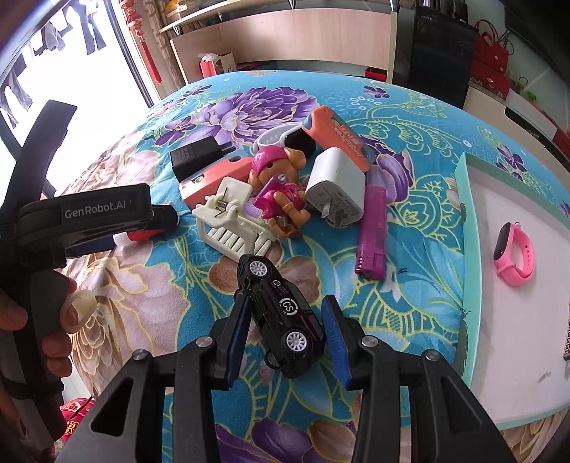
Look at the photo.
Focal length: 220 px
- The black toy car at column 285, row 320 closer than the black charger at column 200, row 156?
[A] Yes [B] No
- A
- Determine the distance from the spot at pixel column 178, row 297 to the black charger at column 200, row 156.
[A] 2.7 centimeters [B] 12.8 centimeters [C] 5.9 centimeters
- B
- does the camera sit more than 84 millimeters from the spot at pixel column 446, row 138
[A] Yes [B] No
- A
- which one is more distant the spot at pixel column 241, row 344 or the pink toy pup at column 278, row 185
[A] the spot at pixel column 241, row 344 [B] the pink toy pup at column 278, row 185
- B
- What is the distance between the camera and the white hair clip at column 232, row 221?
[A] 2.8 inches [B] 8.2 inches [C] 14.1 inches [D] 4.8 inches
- D
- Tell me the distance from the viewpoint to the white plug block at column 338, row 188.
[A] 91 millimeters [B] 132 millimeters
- B
